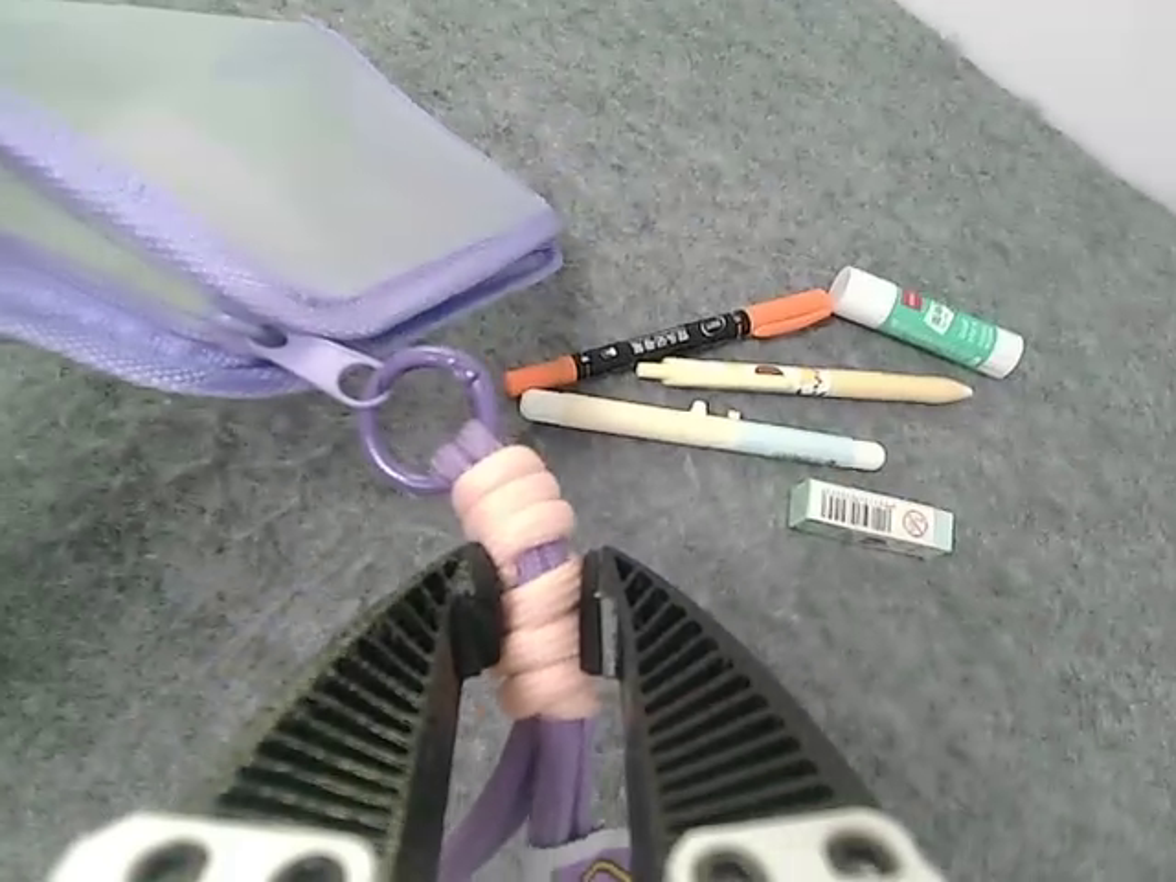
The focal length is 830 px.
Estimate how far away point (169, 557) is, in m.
0.25
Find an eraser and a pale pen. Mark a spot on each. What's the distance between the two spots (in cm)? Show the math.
Eraser: pixel (870, 517), depth ≈ 30.2 cm
Pale pen: pixel (708, 429), depth ≈ 30.5 cm
Offset across the image ≈ 6.7 cm
Depth offset = 30.5 − 30.2 = 0.3 cm
Distance = √(offset across the image² + depth offset²) = √(6.7² + 0.3²) = 6.7 cm
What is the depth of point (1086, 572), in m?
0.34
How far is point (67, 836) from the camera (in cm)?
22.1
